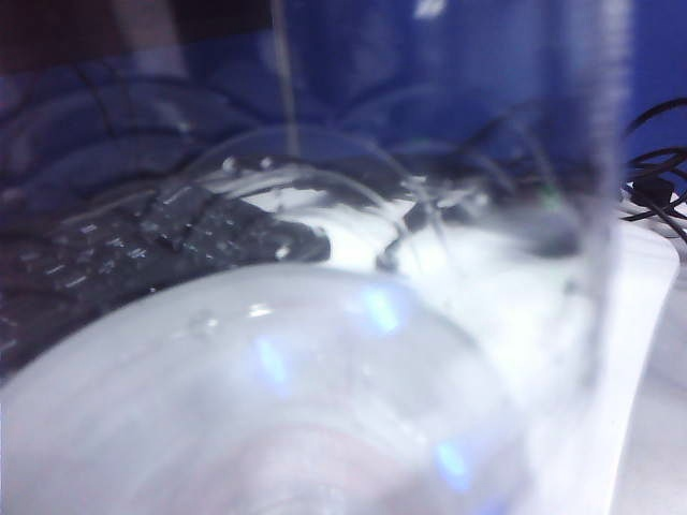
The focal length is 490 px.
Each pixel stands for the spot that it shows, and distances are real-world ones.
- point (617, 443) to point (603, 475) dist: 18 mm
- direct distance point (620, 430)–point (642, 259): 151 mm
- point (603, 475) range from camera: 181 mm
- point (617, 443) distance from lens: 193 mm
